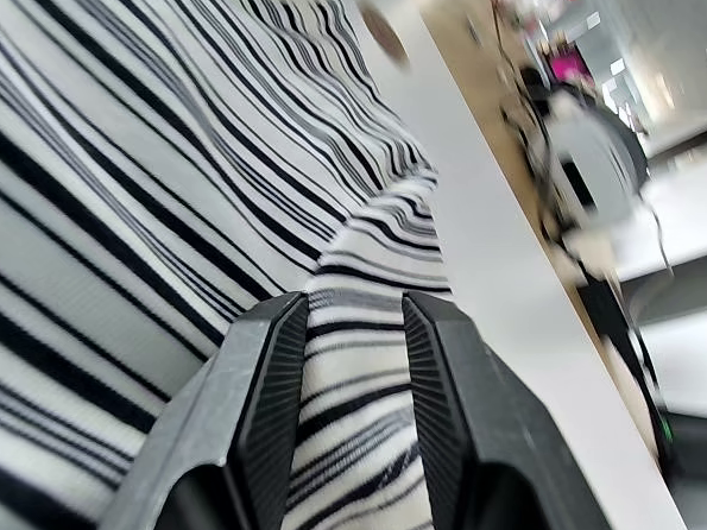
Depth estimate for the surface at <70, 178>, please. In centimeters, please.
7.7 cm, roughly.

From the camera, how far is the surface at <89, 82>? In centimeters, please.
The surface at <89, 82> sits about 8.8 cm away.

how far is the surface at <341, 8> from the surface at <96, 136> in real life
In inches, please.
About 6.5 in.

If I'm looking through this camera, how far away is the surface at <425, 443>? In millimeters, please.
About 76 mm from the camera.

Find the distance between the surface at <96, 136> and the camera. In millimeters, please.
85 mm, roughly.

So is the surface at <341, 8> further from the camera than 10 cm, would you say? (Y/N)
Y

